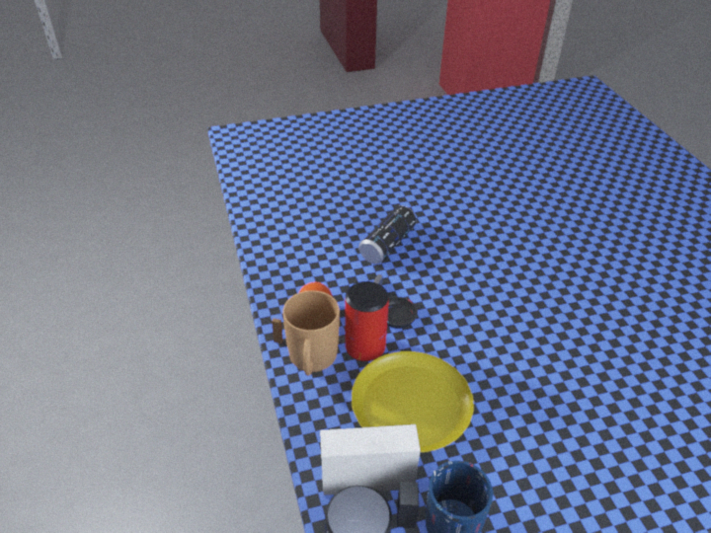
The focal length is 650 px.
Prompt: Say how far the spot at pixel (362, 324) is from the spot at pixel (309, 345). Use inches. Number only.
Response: 3.5

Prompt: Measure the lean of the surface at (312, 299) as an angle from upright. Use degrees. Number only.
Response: 0

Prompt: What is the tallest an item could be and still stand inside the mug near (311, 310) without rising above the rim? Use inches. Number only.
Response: 3.8

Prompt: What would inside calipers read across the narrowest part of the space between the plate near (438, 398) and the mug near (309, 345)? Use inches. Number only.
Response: 2.1

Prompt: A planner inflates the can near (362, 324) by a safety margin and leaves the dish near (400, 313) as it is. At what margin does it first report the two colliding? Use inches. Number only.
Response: 0.8

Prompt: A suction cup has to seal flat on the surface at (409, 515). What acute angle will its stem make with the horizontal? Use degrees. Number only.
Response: 0

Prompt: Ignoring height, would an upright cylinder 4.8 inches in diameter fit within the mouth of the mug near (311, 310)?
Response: No

